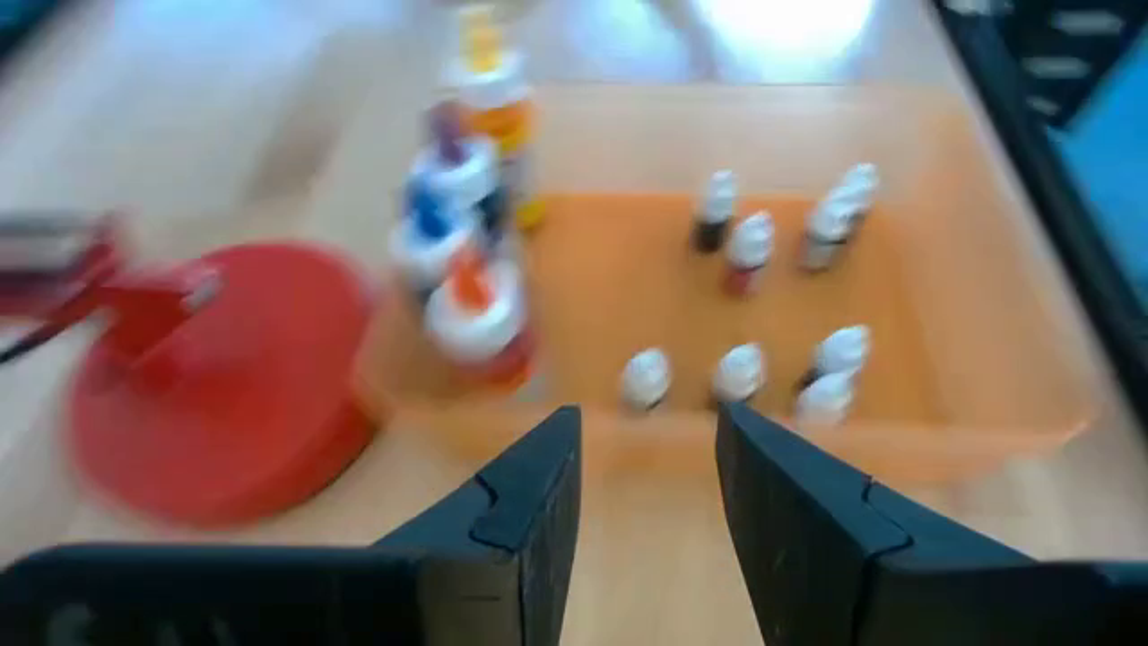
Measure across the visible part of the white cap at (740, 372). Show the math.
Real size ≈ 1.9 cm
Edge pixels: (716, 372), (765, 372)
Apparent size = 765 − 716 = 49 px
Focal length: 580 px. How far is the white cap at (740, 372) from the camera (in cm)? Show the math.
Depth = focal length × real size ÷ apparent size = 580 × 1.9 ÷ 49 = 22.5 cm
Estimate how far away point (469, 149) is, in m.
0.221
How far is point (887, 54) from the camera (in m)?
0.409
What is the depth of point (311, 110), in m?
0.402
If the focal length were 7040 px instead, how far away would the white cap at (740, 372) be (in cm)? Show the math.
Depth = focal length × real size ÷ apparent size = 7040 × 1.9 ÷ 49 = 273.0 cm
